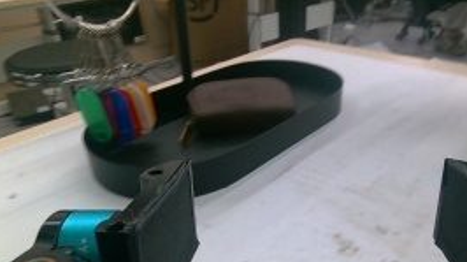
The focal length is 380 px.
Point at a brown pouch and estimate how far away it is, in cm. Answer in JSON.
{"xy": [237, 106], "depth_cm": 37.8}
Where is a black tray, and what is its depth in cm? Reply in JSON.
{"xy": [223, 157], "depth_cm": 29.4}
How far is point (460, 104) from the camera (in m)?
0.45
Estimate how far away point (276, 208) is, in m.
0.28
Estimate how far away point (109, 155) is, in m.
0.35
